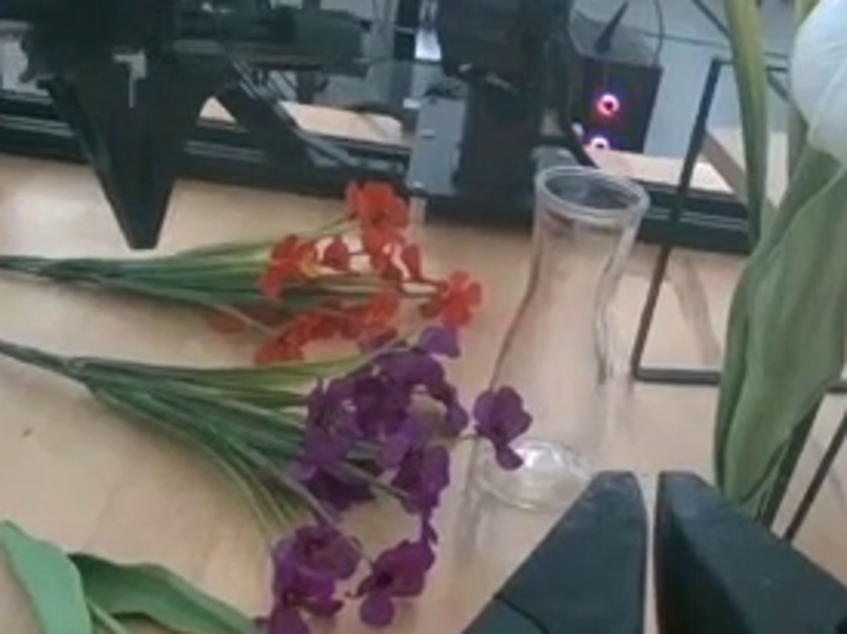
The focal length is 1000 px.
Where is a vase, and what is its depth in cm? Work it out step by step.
Location: (589, 207)
Edge pixels: (533, 506), (601, 174)
Size in the image = sqrt((601 - 533)^2 + (506 - 174)^2) = 339 px
True size ≈ 14.7 cm
Distance = focal length * true size / size in the image = 1000 * 14.7 / 339 = 43.4 cm
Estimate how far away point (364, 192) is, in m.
0.520
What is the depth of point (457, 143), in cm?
69.8
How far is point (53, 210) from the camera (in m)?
0.605
